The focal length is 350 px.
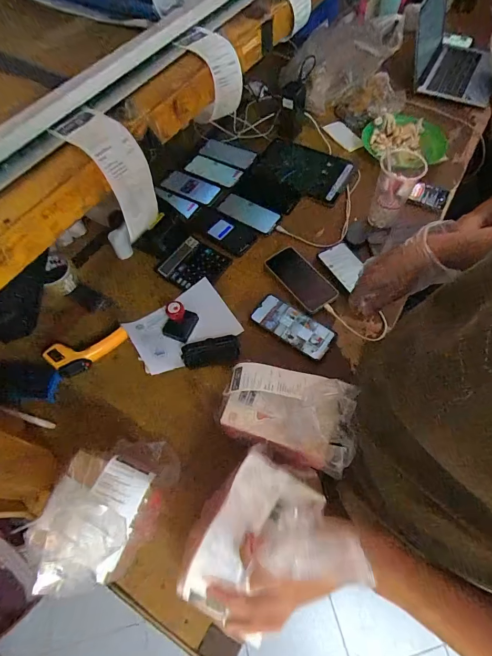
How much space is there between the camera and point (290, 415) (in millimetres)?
533

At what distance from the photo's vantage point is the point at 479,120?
101.9 centimetres

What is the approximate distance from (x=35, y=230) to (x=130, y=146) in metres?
0.141

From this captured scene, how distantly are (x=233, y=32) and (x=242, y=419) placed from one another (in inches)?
22.70

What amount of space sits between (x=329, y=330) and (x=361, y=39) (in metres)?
0.755

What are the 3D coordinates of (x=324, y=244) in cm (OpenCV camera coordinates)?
(18.7, -20.0, 82.7)

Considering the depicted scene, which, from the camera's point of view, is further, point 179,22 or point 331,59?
point 331,59

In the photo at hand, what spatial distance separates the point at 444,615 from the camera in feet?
1.024

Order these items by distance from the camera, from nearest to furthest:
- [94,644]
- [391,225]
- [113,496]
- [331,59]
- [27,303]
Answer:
[113,496] → [27,303] → [391,225] → [331,59] → [94,644]

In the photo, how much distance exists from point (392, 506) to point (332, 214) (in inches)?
26.08

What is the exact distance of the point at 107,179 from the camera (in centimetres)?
38.0

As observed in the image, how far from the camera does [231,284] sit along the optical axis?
760 mm

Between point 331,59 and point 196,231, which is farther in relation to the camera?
point 331,59

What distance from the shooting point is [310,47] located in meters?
1.160

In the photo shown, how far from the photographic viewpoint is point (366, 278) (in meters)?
0.563

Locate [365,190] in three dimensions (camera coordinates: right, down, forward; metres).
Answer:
(0.324, -0.373, 0.936)

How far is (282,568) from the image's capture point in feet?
1.071

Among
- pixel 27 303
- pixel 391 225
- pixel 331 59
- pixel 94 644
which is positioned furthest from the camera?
pixel 94 644

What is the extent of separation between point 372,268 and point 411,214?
1.234 ft

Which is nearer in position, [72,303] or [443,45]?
[72,303]

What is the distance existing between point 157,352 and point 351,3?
1363 millimetres

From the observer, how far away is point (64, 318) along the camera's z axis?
734mm

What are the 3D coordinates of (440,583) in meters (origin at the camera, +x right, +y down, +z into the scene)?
(0.184, 0.242, 0.327)
